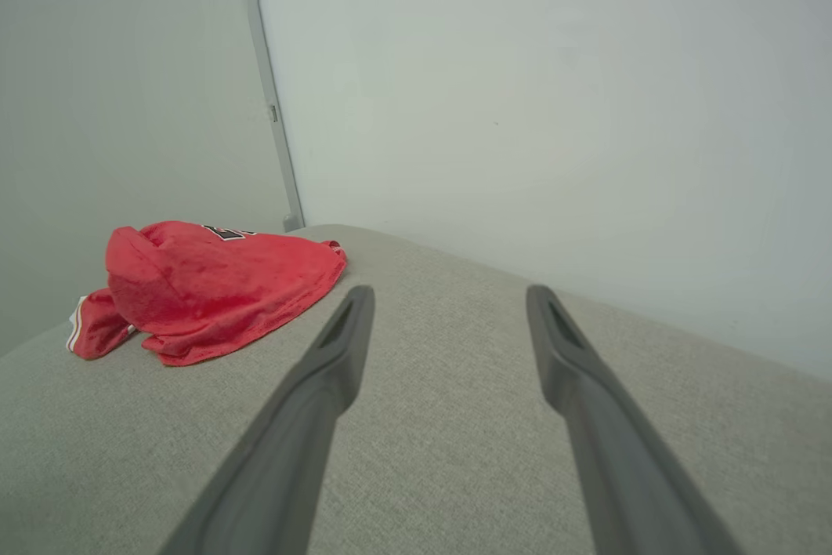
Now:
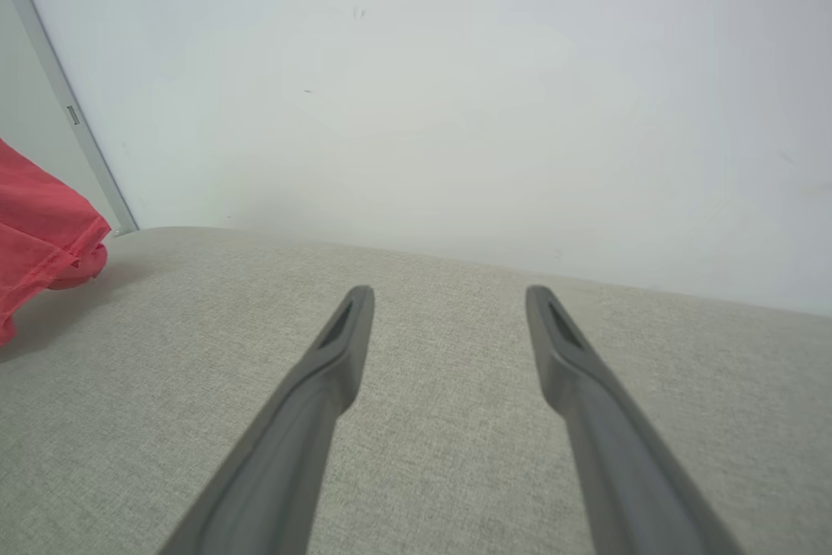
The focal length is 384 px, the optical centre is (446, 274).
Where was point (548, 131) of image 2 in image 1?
[752, 197]
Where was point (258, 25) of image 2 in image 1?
[461, 59]
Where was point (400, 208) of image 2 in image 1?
[561, 245]
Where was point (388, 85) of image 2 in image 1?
[580, 128]
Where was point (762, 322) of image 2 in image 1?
out of view
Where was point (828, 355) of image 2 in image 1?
out of view
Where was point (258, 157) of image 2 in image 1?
[429, 176]
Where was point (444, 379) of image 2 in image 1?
hidden
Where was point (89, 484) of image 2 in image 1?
[333, 472]
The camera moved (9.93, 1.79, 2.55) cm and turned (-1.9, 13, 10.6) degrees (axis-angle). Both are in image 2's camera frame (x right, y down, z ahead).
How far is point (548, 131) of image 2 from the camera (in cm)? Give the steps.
Match in image 1: (752, 197)
Lens distortion: too large to triangulate
Depth ≈ 46.6 cm
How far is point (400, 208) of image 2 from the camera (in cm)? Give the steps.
Match in image 1: (561, 245)
Lens distortion: small
Without the rotation = (561, 245) rotated by (1.9, -13, -10.6) degrees = (463, 221)
Disparity in x = 463 - 400 = 63 px
Pixels from centre = 463 - 446 = 17 px
Depth = (focal length × move right - pixels from centre × move ahead) / disparity = (384 × 9.93 - 17 × 2.55) / 63 = (3813.12 - 43.35) / 63 = 3769.77 / 63 = 59.8 cm
